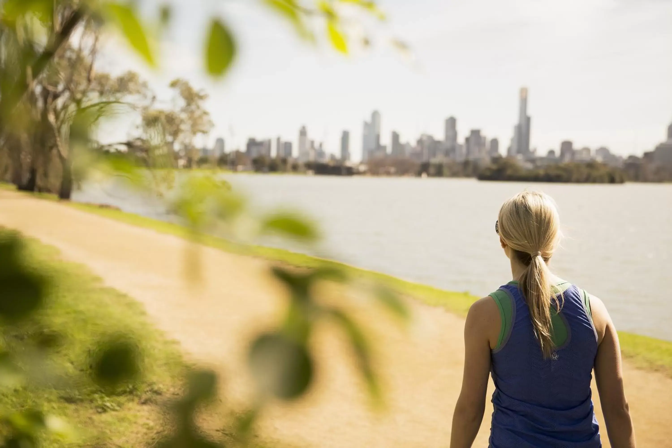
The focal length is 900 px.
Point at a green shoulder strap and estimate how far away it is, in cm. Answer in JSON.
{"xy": [504, 315], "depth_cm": 253.4}
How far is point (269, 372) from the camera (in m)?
1.159
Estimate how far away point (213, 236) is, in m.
1.227
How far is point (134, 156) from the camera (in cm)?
127.1
